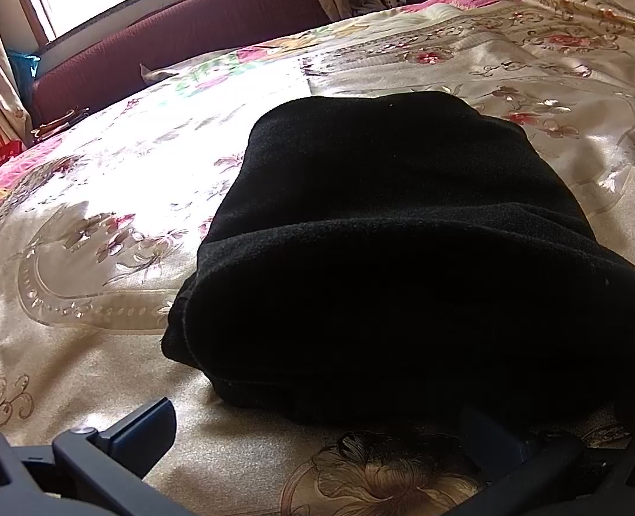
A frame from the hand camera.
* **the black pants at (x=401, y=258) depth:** 0.128 metres
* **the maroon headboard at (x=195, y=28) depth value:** 1.900 metres
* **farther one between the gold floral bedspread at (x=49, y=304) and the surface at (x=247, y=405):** the gold floral bedspread at (x=49, y=304)
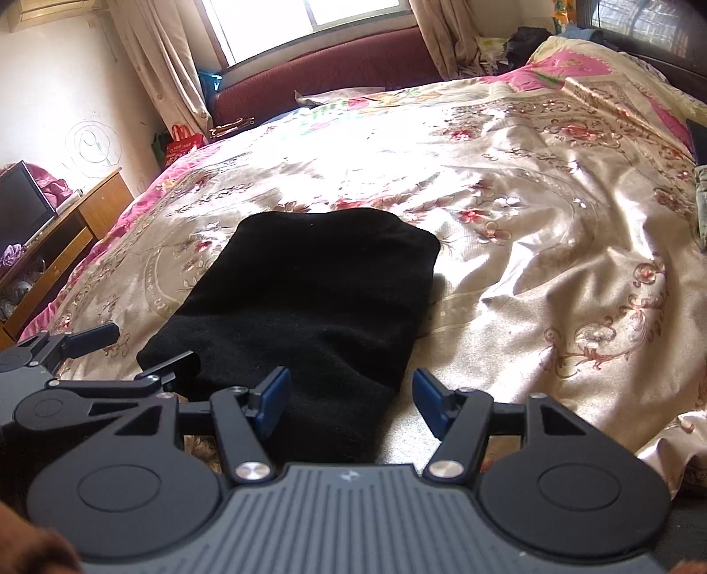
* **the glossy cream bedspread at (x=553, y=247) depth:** 0.281 metres
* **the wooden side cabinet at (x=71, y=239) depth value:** 1.120 metres
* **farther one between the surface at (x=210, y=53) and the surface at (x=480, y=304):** the surface at (x=210, y=53)
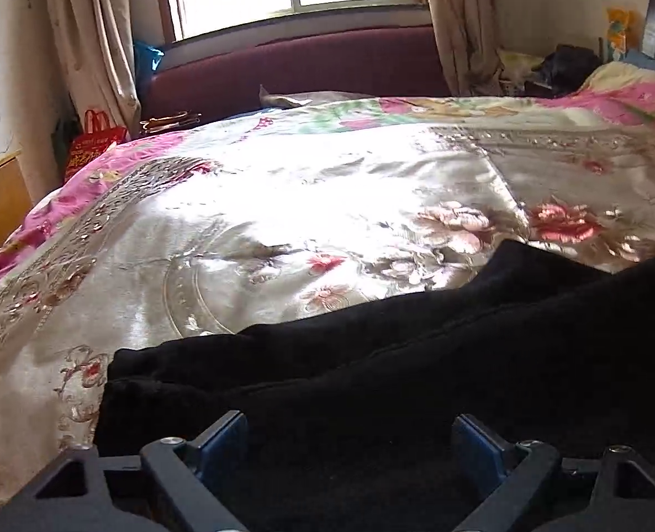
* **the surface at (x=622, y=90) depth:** 0.894 metres
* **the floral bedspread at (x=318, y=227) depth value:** 0.415 metres
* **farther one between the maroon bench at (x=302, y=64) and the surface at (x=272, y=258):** the maroon bench at (x=302, y=64)
